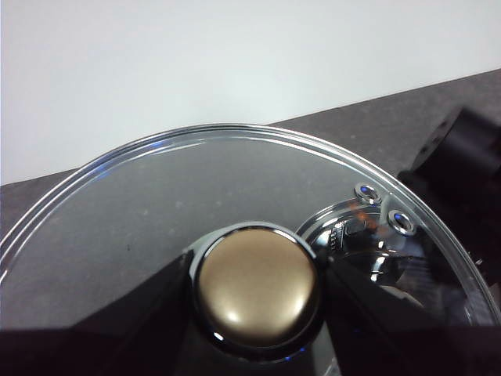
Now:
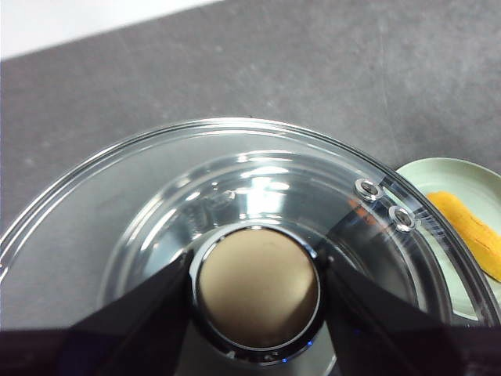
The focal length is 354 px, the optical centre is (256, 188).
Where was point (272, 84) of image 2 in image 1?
[395, 162]
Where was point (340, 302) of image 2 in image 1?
on the gripper
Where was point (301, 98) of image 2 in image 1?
hidden
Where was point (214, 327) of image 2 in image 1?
moved
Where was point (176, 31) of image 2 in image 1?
[321, 124]
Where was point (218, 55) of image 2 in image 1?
[352, 140]
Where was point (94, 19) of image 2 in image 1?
[267, 115]
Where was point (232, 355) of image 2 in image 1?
moved
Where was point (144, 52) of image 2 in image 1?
hidden
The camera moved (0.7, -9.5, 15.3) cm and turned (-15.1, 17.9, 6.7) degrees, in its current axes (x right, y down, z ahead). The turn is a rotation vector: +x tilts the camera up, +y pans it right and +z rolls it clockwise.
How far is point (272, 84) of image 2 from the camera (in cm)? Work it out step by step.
In image 1: (395, 162)
Lens distortion: small
With the camera's turn undone = (395, 162) rotated by (15.1, -17.9, -6.7) degrees = (273, 59)
Shift in y = 59 - 84 = -25 px
Pixels from centre = 59 - 188 = -129 px
Depth = (focal length * move down - pixels from centre * move ahead) / shift = (354 * (-9.5) - (-129) * 15.3) / (-25) = (-3363 - (-1973.7)) / (-25) = -1389.3 / (-25) = 55.6 cm
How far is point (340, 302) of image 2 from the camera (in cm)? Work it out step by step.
In image 1: it moves with the camera, so can't triangulate
Estimated depth: about 9.9 cm
